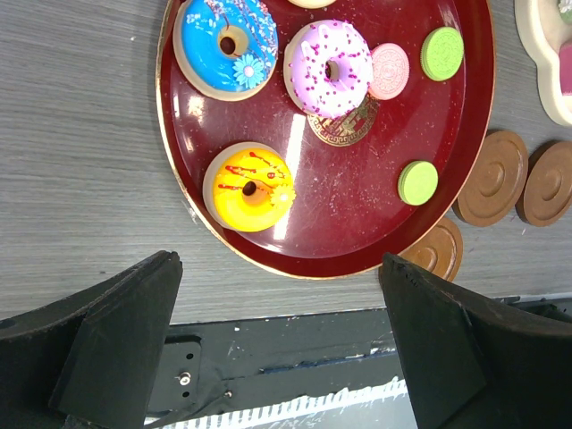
<question>Ranked by vertical place in the image, with rank 1 nearest the top edge, which of the yellow donut at (x=248, y=194) or the green macaron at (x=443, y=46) has the higher-numbered rank?
Options: the green macaron | the yellow donut</question>
<answer>the yellow donut</answer>
<question>If the wrist camera rolled 180 degrees about its lens axis, on which side of the yellow donut at (x=248, y=194) would the green macaron appear, left or right?
Options: right | left</question>
<answer>left</answer>
<question>Does nudging the blue donut at (x=209, y=18) on its left side, as the camera sees it, move it farther or closer, relative to the green macaron?
Options: closer | farther</question>
<answer>closer</answer>
<question>Suppose the yellow donut at (x=248, y=194) gets carried past the gold emblem to its far side. Would it go left or right across the image?
Options: left | right</question>
<answer>right</answer>
<question>If a card slides sideways across the lens and the gold emblem is still visible after the blue donut at (x=209, y=18) is hidden, which side did the card come from, left or right?
Options: left | right</question>
<answer>left</answer>
